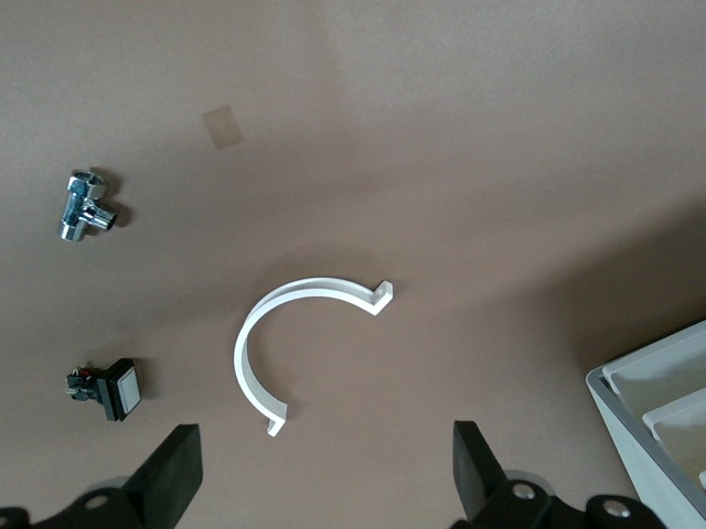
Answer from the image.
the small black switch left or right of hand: Left
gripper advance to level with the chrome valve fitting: 0.183 m
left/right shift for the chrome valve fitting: 0.208 m to the left
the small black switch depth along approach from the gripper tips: 0.220 m
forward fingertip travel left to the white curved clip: 0.243 m
